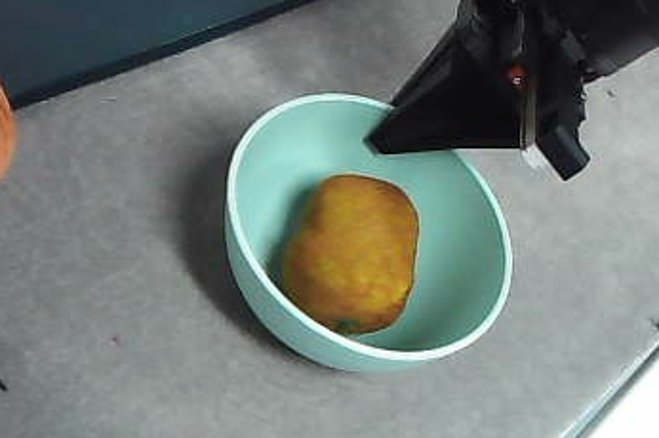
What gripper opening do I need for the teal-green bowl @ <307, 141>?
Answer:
11.7 centimeters
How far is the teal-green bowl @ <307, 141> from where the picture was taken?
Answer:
37.4 centimeters
